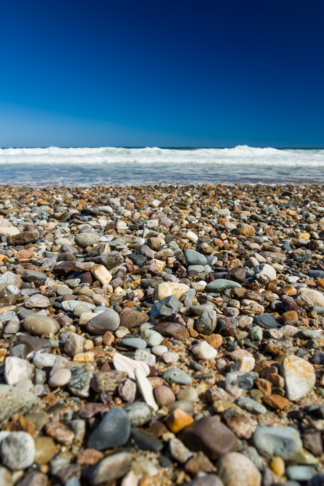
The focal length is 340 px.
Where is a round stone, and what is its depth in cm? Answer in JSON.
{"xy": [40, 324], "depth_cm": 50.7}
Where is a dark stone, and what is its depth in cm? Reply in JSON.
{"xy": [209, 437], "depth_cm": 33.2}
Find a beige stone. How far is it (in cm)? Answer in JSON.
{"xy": [169, 290], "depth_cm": 60.2}
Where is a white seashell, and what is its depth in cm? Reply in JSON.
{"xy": [145, 388], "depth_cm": 39.4}
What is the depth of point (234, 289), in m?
0.632
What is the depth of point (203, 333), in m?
0.514
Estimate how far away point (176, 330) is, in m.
0.509
